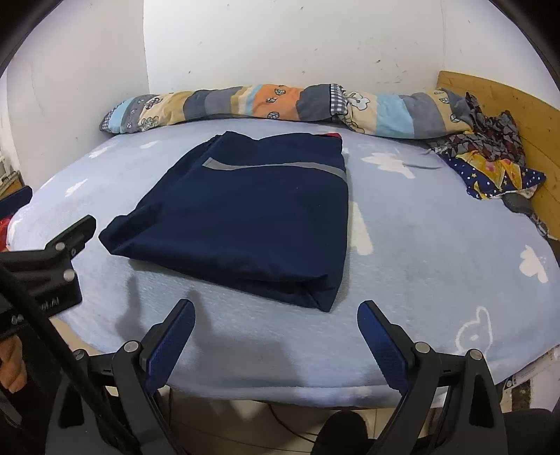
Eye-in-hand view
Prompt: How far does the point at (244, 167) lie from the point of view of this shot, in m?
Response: 0.300

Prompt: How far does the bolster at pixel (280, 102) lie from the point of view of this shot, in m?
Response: 0.645

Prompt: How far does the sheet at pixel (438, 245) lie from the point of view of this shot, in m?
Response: 0.233

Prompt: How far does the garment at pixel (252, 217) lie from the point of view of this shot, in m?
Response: 0.212

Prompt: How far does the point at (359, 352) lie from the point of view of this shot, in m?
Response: 0.158

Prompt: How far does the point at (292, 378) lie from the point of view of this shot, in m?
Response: 0.149

